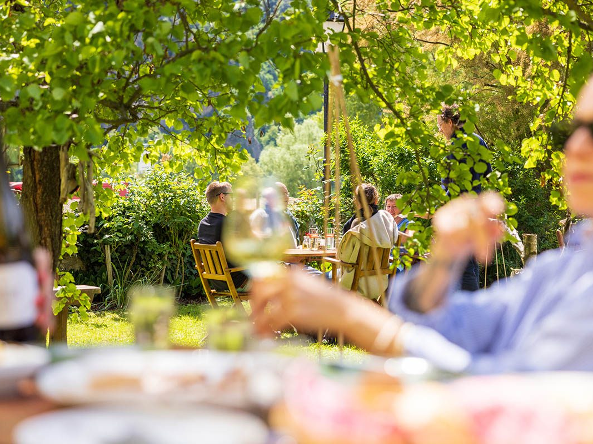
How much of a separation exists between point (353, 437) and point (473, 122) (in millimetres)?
2532

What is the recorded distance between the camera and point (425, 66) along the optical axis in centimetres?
320

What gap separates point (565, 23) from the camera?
211 cm

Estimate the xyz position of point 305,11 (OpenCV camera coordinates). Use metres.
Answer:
(0.03, -0.70, 2.12)

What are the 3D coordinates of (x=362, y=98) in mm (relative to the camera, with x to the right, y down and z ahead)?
(294, -550, 2818)

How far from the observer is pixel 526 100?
3500mm

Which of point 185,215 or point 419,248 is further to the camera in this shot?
point 185,215

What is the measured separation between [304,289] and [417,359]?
0.73 ft

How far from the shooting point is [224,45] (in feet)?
6.59

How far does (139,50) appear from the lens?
6.56 feet

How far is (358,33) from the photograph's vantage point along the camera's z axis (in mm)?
2748

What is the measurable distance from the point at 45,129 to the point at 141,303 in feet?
3.69

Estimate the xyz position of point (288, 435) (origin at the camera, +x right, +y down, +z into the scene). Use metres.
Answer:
(-0.01, 0.26, 0.76)

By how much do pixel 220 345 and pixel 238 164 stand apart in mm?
2808

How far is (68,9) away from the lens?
3.14 m

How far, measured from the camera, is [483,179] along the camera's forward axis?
9.72 feet

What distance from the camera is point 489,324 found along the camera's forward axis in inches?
49.1

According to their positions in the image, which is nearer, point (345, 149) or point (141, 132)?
point (141, 132)

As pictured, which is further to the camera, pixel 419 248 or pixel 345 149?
pixel 345 149

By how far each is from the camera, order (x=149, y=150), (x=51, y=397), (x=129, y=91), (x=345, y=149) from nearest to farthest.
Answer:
(x=51, y=397) < (x=129, y=91) < (x=149, y=150) < (x=345, y=149)

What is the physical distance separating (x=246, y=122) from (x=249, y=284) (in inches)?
93.0

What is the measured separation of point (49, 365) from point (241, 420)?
1.45 feet

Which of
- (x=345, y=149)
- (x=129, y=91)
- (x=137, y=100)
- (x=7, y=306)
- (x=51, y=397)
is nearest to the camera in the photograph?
(x=51, y=397)
